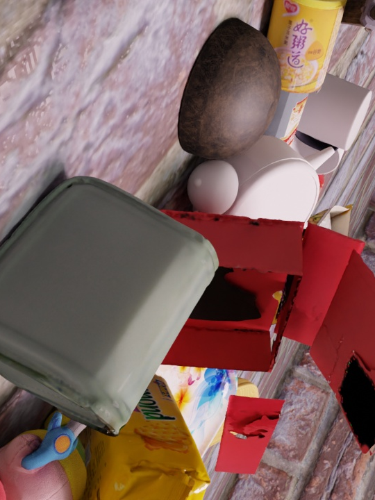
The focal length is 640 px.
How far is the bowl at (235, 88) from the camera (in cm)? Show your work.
Opposite edges: (251, 26), (205, 159)
Physical size ≈ 12.2 cm
Size in the image = sqrt((251 - 205)^2 + (159 - 26)^2) = 141 px
Distance = focal length * physical size / size in the image = 640 * 12.2 / 141 = 55.4 cm
